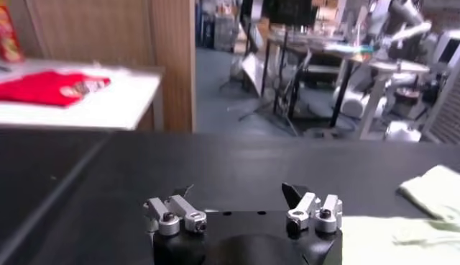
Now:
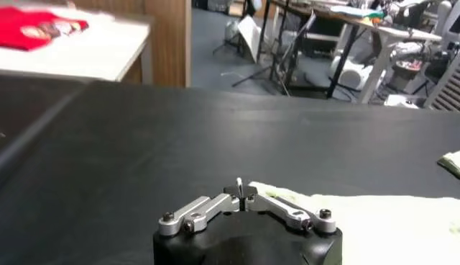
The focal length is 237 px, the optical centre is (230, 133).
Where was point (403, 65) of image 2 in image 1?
[403, 92]
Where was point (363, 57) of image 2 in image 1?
[363, 86]
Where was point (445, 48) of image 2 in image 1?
[434, 78]
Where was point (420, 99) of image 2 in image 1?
[421, 125]
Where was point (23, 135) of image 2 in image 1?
[66, 178]
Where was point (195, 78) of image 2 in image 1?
[201, 114]
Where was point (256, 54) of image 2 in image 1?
[261, 88]
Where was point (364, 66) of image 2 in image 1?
[364, 95]
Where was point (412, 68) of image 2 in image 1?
[411, 95]
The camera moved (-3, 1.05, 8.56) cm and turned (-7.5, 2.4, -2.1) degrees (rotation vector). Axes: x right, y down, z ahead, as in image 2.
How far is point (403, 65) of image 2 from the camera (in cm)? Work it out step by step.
Match in image 1: (403, 92)
Lens distortion: small
Corrected for the turn = (403, 92) rotated by (7.5, -2.4, 2.1) degrees = (395, 67)
Parallax in x = 395 - 403 = -8 px, too small to triangulate
Depth by eye ≈ 271.5 cm
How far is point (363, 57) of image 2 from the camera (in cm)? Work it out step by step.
Match in image 1: (363, 86)
Lens distortion: small
Corrected for the turn = (363, 86) rotated by (7.5, -2.4, 2.1) degrees = (357, 59)
Parallax in x = 357 - 363 = -6 px, too small to triangulate
Depth by eye ≈ 273.3 cm
